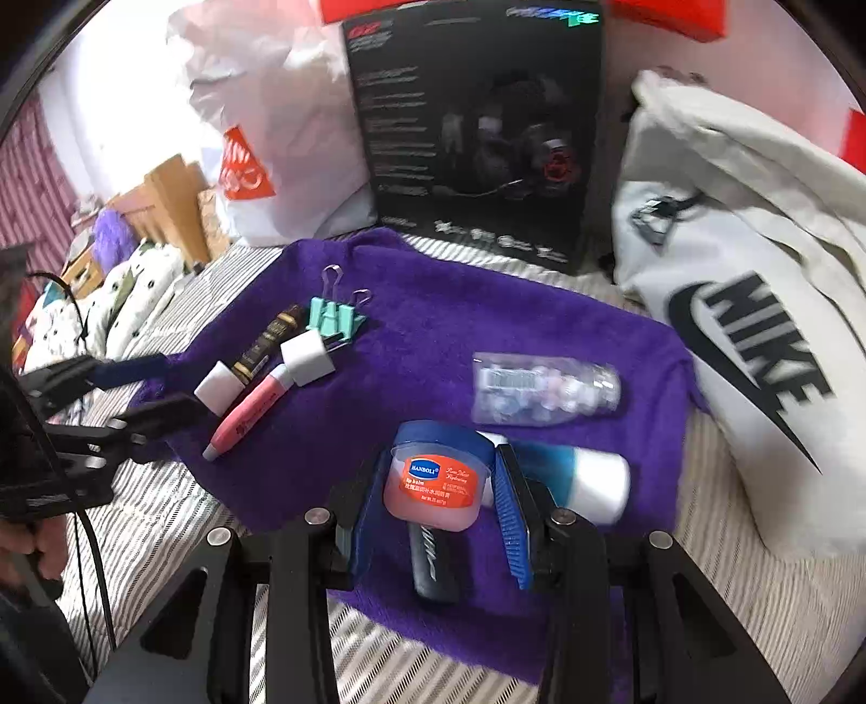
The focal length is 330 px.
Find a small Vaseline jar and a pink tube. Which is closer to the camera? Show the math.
Small Vaseline jar: pixel (440, 465), depth ≈ 10.1 cm
Pink tube: pixel (277, 382), depth ≈ 20.3 cm
Compare the depths: 10.1 < 20.3
Answer: small Vaseline jar
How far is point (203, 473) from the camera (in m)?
0.154
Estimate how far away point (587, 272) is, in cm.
27.0
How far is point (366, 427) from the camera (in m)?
0.194
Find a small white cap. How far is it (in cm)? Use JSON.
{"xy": [308, 363], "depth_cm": 20.1}
